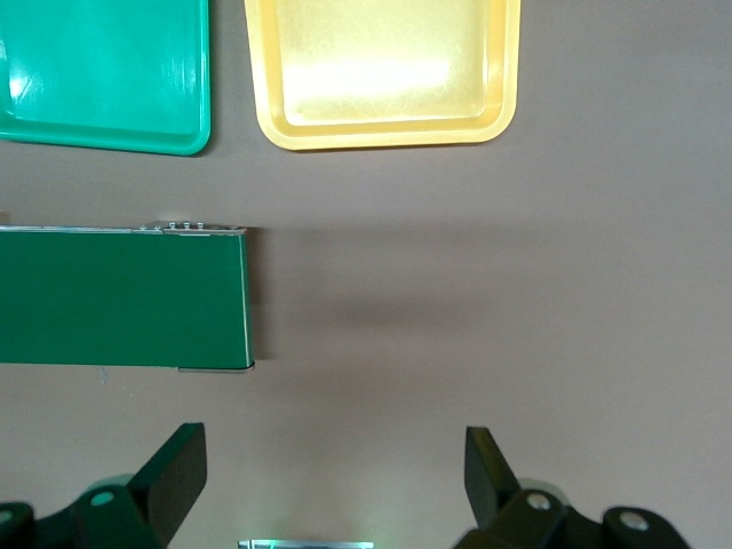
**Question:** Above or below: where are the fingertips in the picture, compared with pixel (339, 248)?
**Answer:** Below

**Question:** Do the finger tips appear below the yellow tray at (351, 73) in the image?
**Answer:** Yes

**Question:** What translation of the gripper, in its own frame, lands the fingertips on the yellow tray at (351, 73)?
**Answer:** Left: 0.4 cm, up: 23.7 cm and forward: 33.0 cm

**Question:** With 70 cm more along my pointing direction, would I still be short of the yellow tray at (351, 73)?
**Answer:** No

